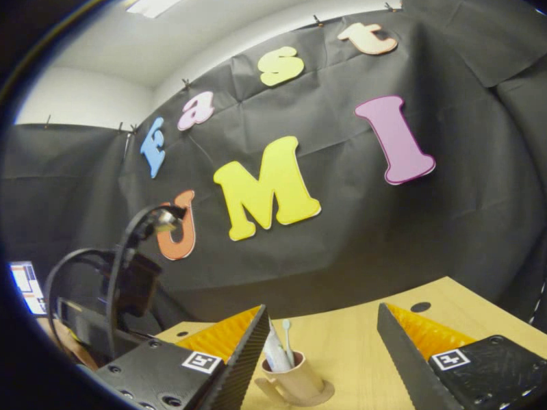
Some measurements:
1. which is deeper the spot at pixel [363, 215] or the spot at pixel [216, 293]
the spot at pixel [216, 293]
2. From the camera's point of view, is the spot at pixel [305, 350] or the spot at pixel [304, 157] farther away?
the spot at pixel [304, 157]
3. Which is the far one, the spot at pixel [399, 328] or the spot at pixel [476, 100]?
the spot at pixel [476, 100]
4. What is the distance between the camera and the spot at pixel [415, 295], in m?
0.447 m
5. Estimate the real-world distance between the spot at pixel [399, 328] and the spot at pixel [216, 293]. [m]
0.738 m
